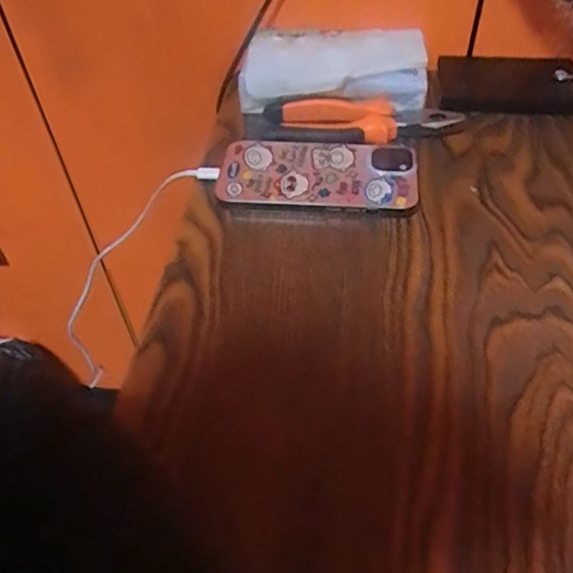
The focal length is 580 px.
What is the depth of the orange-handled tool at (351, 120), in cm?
44.3
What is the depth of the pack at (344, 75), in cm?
45.4
